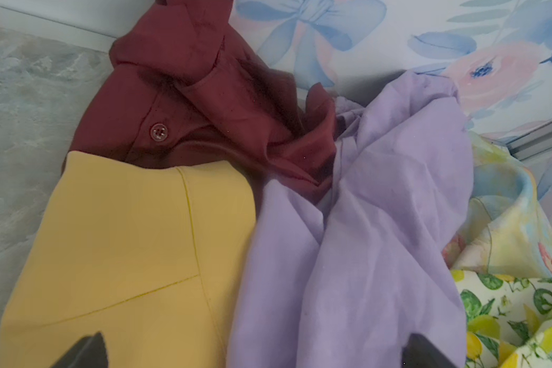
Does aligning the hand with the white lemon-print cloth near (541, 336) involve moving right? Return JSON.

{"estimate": true}

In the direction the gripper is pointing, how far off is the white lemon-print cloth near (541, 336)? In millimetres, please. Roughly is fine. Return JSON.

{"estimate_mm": 96}

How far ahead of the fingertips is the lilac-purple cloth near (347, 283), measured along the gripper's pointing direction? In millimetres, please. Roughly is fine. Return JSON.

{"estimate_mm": 82}

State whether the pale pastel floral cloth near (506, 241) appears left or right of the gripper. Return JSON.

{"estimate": "right"}

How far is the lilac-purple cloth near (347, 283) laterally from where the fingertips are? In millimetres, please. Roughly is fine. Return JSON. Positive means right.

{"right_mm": 53}

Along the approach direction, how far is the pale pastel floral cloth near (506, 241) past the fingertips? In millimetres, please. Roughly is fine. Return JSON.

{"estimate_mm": 170}

